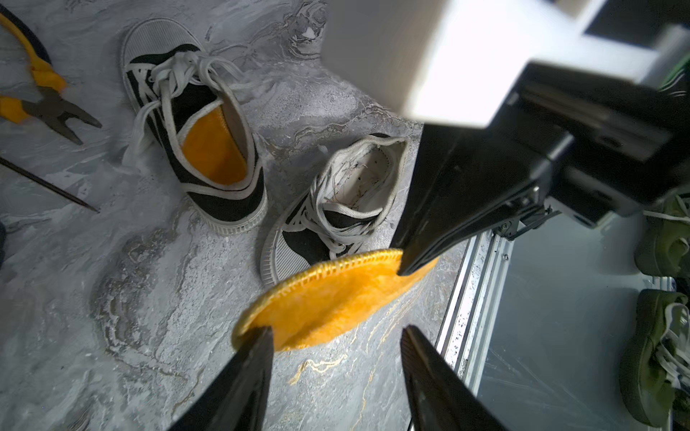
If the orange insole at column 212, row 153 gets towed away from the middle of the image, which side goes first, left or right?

left

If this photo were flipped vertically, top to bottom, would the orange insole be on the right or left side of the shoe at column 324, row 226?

left

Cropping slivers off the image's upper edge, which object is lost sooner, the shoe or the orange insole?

the orange insole

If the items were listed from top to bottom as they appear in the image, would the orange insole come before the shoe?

yes

